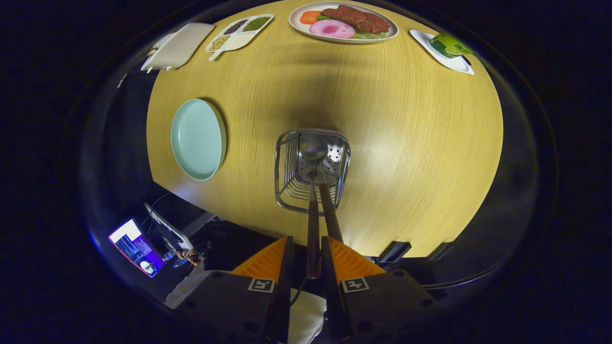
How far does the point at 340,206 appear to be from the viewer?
284 millimetres

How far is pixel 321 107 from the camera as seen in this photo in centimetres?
22.3

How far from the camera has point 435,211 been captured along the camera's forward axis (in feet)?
0.794

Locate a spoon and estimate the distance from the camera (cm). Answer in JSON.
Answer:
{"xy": [313, 148], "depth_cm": 23.2}

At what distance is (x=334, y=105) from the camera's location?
0.217 metres

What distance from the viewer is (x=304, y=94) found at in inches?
8.60

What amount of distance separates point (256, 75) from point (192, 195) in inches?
16.68

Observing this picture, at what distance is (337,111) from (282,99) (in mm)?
94

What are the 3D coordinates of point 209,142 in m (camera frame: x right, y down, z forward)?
(-0.223, -0.092, 0.285)

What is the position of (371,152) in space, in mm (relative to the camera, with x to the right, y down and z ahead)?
(97, -48, 234)

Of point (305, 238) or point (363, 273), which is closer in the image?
point (363, 273)

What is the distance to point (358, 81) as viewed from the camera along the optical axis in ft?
0.628

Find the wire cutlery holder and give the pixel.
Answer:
(307, 167)

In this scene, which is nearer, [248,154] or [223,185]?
[248,154]

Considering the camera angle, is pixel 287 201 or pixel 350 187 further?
pixel 287 201

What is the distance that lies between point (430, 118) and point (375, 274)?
0.872 feet

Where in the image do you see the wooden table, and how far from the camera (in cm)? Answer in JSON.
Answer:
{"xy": [407, 143], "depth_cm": 21.3}

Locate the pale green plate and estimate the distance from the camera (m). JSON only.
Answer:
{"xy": [198, 139], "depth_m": 0.289}

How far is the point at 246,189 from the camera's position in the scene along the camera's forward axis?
1.052 ft

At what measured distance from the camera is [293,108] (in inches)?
9.12

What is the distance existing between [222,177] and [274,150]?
0.534 feet
